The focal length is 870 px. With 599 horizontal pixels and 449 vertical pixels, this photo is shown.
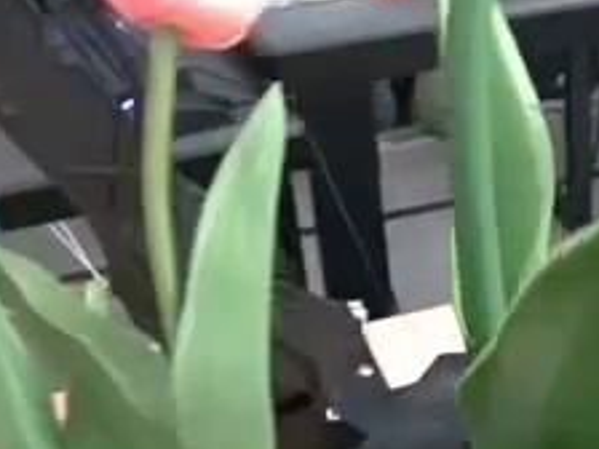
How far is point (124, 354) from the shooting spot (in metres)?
0.16

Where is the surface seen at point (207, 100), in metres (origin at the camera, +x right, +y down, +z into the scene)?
(-0.086, -0.121, 0.872)

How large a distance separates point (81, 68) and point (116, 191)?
4.9 cm

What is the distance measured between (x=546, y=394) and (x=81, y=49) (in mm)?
292

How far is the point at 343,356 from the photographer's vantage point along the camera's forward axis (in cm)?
44.6

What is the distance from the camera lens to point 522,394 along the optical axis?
6.6 cm

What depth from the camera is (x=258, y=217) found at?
15.5 cm

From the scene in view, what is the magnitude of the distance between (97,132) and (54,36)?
3.8cm

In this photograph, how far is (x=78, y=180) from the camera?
1.132 feet

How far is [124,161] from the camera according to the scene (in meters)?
0.35

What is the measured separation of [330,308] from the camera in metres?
0.44

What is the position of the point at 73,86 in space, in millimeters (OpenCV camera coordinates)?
(-80, -50, 330)

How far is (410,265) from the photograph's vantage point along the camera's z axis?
2511 mm

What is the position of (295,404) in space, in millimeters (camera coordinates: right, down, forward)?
(-1, 86, 414)

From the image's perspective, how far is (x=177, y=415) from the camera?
0.501 ft
